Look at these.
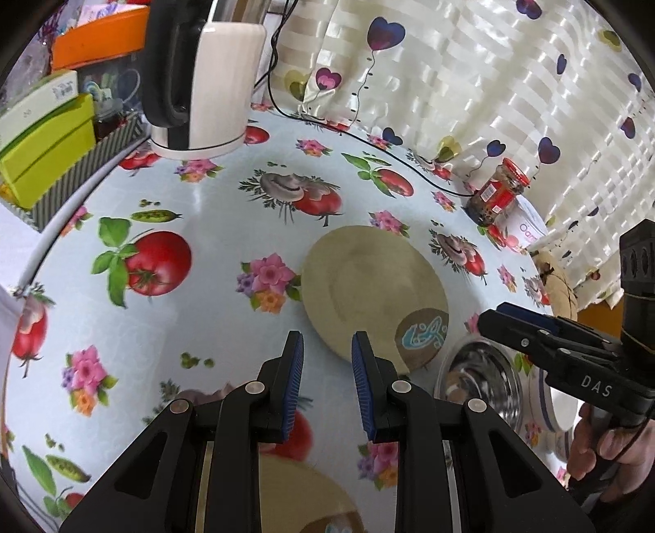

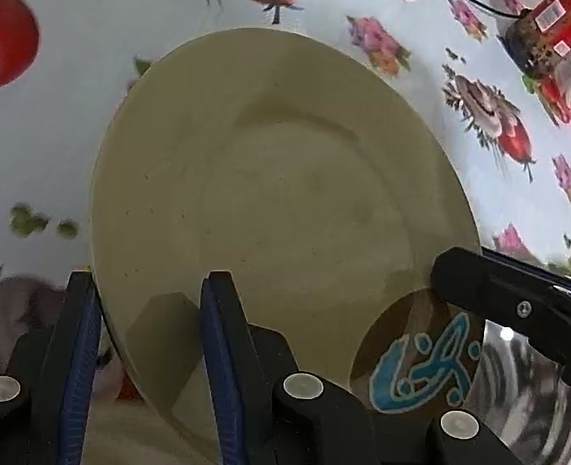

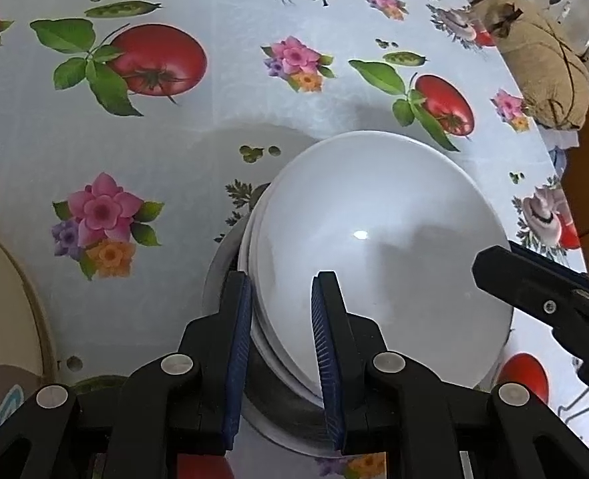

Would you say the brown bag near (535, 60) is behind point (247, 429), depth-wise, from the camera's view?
Yes
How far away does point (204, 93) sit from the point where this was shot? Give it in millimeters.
About 244 mm
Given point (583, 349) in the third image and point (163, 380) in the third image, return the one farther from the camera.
Point (583, 349) in the third image
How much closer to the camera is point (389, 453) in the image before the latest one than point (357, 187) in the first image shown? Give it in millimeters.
249 mm
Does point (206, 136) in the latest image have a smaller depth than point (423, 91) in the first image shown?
Yes
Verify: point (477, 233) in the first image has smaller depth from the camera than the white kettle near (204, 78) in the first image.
No
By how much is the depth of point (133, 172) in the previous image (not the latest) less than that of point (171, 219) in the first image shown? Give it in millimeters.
81 mm
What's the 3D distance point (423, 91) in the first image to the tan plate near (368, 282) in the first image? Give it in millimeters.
About 357 mm
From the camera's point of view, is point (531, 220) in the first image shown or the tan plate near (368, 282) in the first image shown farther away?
Point (531, 220) in the first image shown
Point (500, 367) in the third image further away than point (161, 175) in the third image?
Yes
